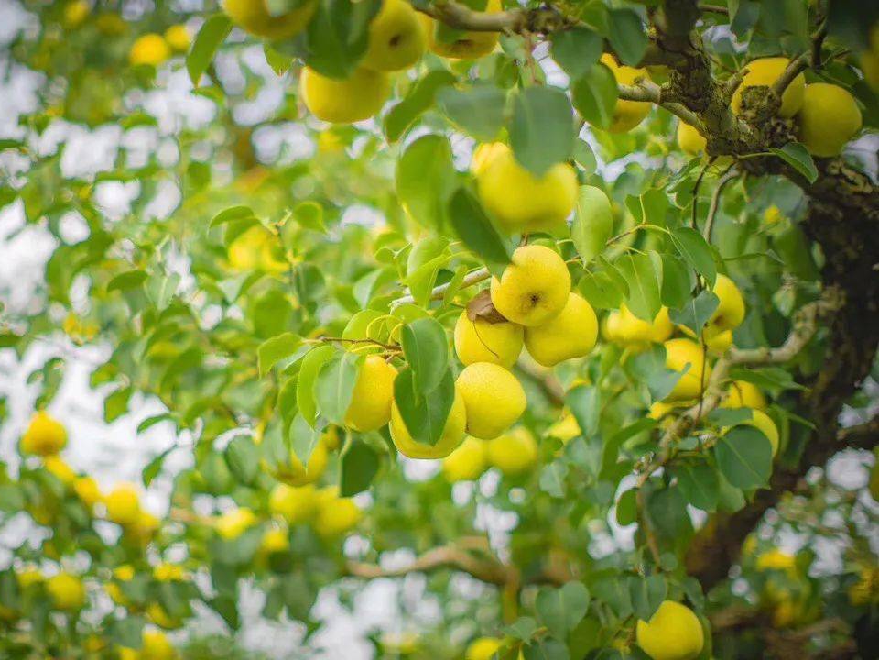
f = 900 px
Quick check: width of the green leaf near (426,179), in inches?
1.5in.
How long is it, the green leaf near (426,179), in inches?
2.3in.
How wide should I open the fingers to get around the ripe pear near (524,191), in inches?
2.8in.
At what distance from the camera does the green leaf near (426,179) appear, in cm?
57.1cm.
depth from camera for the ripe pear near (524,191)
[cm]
58.9cm.
